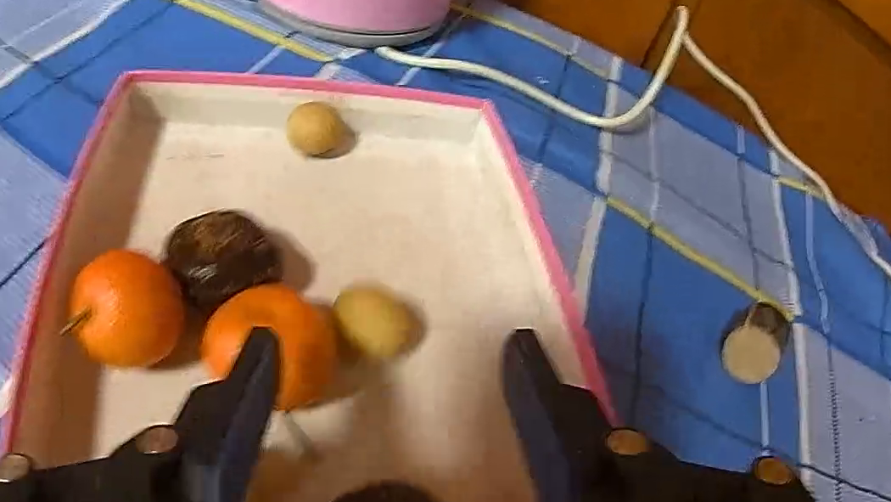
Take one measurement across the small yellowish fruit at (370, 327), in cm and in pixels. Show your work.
Real size: about 2.4 cm
Edge pixels: (354, 348), (398, 295)
Size in the image = sqrt((398 - 354)^2 + (348 - 295)^2) = 69 px
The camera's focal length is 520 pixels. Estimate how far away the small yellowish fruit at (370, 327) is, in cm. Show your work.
Distance = focal length * real size / size in the image = 520 * 2.4 / 69 = 18.1 cm
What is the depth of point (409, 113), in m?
0.256
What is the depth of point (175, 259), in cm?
16.7
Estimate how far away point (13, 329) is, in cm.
15.3
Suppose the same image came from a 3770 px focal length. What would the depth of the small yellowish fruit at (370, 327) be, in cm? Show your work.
Distance = focal length * real size / size in the image = 3770 * 2.4 / 69 = 131.1 cm
